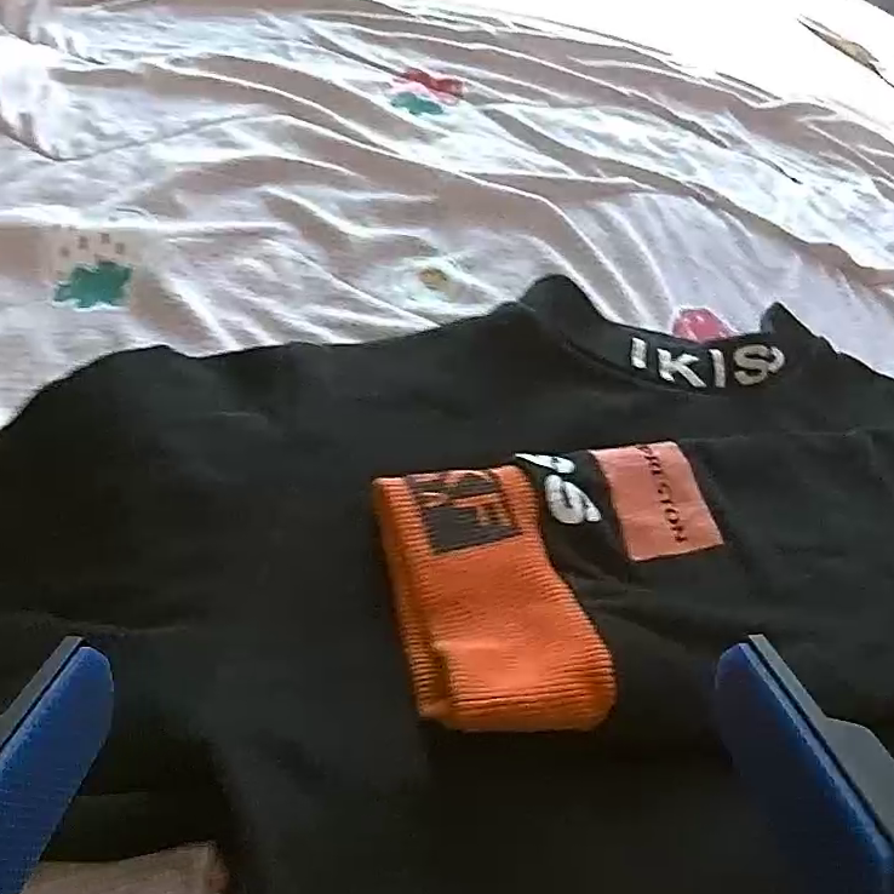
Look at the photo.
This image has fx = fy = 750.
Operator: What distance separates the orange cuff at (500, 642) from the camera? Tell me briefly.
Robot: Relative to the camera, the orange cuff at (500, 642) sits at a depth of 20.2 centimeters.
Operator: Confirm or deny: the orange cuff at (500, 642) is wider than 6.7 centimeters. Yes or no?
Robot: no
